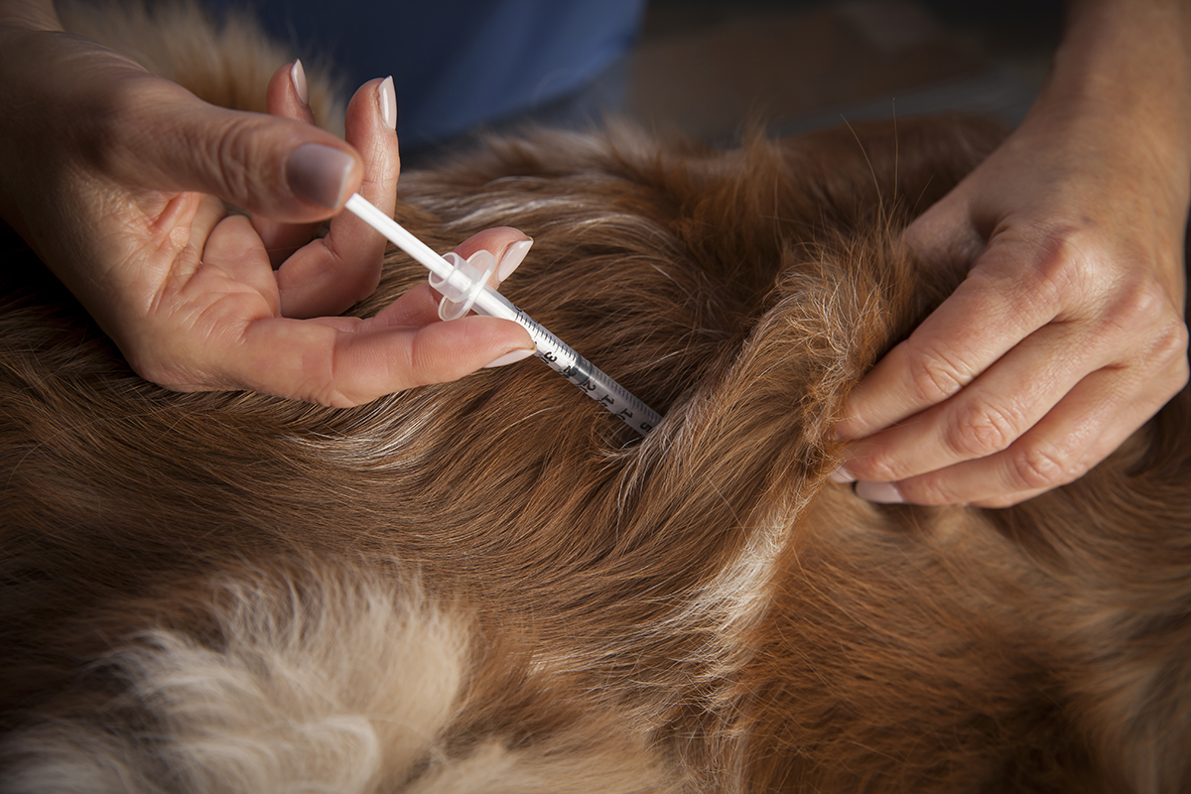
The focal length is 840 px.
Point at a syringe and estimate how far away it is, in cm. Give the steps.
Position in the image: (492, 303)
Opposite edges: (349, 200), (654, 426)
Apparent span = √((654 - 349)² + (426 - 200)²) = 380 px
Actual span ≈ 10.0 cm
Distance = focal length × actual span / apparent span = 840 × 10.0 / 380 = 22.1 cm
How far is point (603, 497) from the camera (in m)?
0.232
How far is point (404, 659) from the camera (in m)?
0.199
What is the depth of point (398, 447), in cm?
23.1
